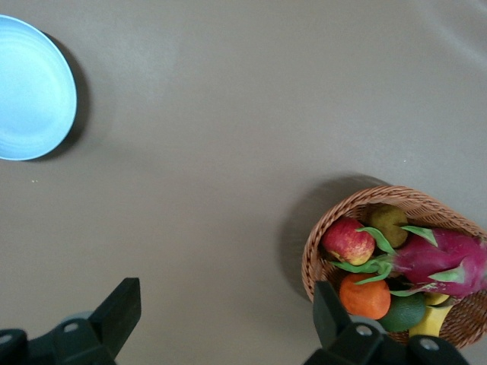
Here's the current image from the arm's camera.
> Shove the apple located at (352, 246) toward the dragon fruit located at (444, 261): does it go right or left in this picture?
right
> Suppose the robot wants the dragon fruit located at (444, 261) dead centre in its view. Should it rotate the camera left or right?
right
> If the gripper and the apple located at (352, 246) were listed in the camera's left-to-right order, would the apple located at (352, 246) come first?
no
